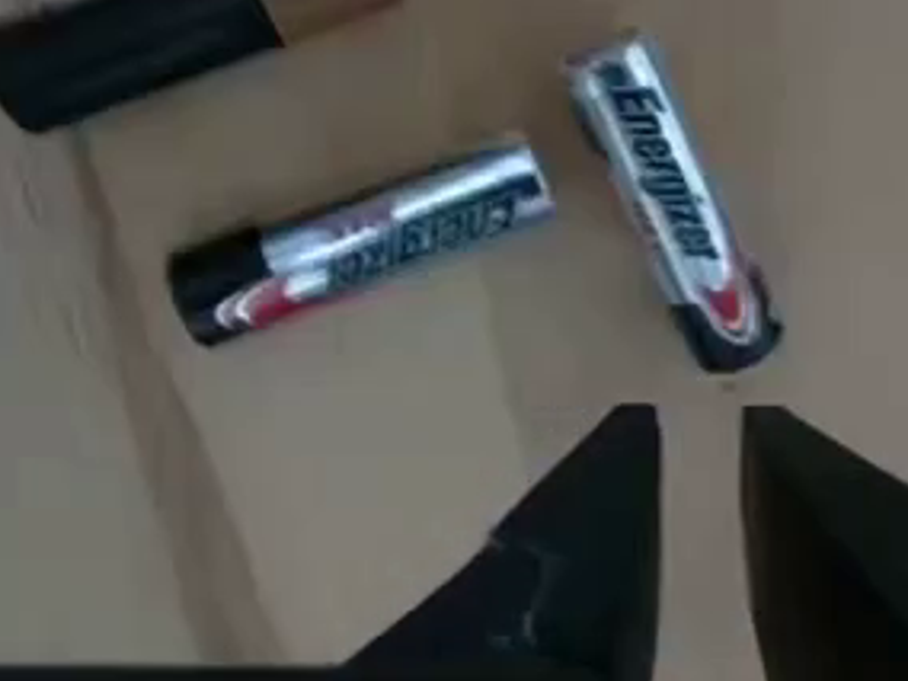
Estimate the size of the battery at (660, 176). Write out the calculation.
True size ≈ 4.8 cm
Opposite edges: (601, 47), (748, 364)
Apparent size = sqrt((748 - 601)^2 + (364 - 47)^2) = 349 px
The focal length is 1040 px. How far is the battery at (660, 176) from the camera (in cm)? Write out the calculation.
Depth = focal length * true size / apparent size = 1040 * 4.8 / 349 = 14.3 cm
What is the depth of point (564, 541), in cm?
7.3
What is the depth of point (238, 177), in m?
0.137
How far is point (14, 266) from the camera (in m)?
0.136
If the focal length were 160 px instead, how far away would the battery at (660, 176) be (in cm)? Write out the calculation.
Depth = focal length * true size / apparent size = 160 * 4.8 / 349 = 2.2 cm
